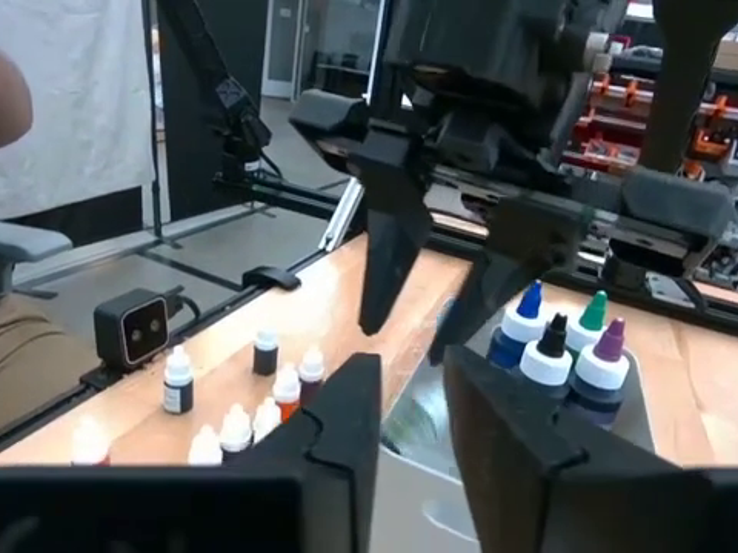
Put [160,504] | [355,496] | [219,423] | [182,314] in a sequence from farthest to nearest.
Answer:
[182,314] → [219,423] → [355,496] → [160,504]

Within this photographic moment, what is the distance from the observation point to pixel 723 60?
5.611ft

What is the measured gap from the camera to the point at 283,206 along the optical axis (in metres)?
0.795

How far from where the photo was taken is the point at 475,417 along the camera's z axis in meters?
0.085

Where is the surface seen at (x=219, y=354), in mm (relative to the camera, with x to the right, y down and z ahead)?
(-123, 64, 409)

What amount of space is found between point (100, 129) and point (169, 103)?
0.430 meters

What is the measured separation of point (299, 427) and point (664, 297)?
66.7 centimetres

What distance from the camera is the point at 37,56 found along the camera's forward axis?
71.49 inches

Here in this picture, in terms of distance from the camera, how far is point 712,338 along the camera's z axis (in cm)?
57.7

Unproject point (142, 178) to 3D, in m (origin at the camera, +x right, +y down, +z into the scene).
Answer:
(-1.105, -0.475, 2.423)

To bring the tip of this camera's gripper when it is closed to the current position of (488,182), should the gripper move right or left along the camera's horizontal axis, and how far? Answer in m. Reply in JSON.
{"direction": "right", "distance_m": 0.040}

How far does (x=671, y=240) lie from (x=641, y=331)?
0.453 m

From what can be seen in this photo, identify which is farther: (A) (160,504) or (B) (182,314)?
(B) (182,314)

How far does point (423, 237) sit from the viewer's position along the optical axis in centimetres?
24.6

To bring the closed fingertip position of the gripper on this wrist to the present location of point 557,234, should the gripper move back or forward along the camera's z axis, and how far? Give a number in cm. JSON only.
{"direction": "forward", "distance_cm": 8.0}

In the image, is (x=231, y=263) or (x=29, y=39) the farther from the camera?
(x=231, y=263)

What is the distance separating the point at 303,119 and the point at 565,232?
124mm

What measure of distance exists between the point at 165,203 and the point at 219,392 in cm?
253.5

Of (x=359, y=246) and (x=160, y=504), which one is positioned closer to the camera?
(x=160, y=504)

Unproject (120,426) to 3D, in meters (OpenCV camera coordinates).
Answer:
(-0.160, 0.097, 0.320)

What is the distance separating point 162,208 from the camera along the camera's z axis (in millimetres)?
2642

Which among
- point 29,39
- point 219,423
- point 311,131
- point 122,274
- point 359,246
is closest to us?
point 311,131

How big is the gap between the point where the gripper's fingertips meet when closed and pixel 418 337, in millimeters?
379

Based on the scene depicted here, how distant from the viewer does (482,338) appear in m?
0.382

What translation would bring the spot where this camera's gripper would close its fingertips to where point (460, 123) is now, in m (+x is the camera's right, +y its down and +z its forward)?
(0.027, -0.080, 0.090)

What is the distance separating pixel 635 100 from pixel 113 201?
7.621 ft

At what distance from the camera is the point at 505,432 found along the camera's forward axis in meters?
0.072
